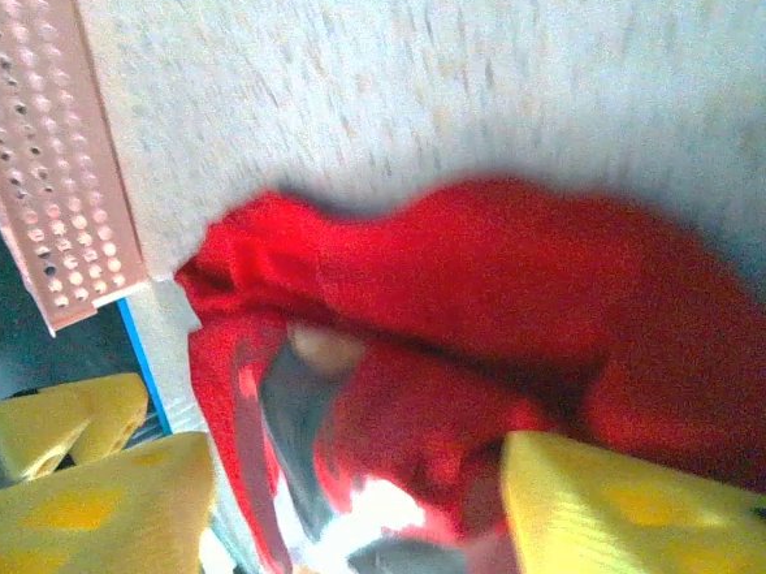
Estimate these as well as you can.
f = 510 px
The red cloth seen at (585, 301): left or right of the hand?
Right!
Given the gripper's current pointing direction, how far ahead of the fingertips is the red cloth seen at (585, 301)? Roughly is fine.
2 centimetres along the approach axis.
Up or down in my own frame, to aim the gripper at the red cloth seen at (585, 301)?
It's up.
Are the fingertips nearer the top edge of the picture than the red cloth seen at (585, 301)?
No.
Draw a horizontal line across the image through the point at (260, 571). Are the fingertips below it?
No.
